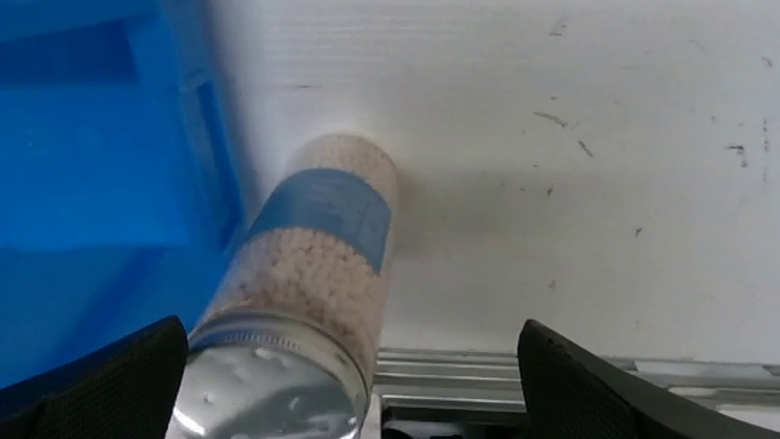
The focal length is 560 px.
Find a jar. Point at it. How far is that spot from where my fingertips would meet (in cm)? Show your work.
Where the fingertips would meet: at (350, 331), depth ≈ 14.9 cm
Jar: at (274, 399), depth ≈ 15.7 cm
Ahead = object depth - fingertip depth = 15.7 - 14.9 = 0.8 cm
Right of the fingertips ≈ -2.2 cm
Down from the fingertips ≈ 2.0 cm
Straight-line distance = sqrt(ahead^2 + right^2 + down^2) = sqrt(0.8^2 + (-2.2)^2 + 2.0^2) = 3.1 cm
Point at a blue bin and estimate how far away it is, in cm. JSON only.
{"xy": [80, 211], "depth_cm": 30.2}
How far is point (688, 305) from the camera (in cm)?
30.0
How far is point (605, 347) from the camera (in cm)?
32.2
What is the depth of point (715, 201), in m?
0.266
